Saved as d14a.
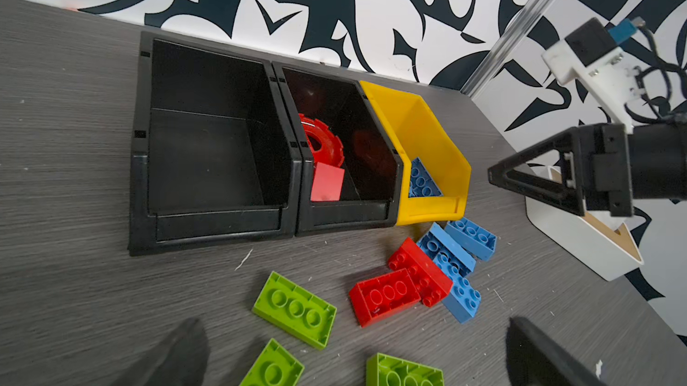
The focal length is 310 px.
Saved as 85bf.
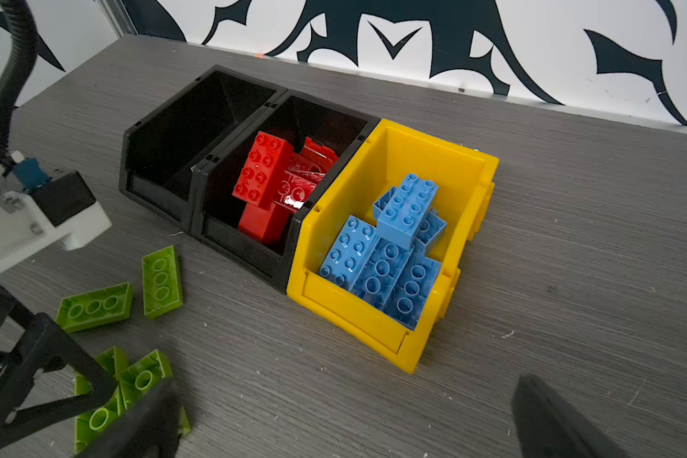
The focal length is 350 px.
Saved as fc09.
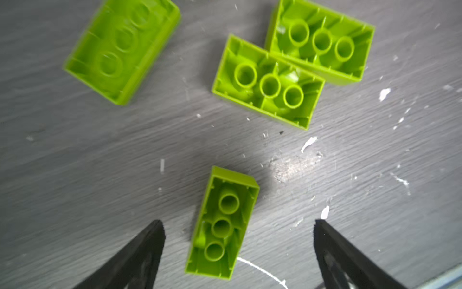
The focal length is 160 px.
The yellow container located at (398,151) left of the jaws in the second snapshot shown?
No.
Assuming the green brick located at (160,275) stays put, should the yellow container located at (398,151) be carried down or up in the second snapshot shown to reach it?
Down.
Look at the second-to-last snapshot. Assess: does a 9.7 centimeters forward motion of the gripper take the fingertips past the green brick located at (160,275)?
No.
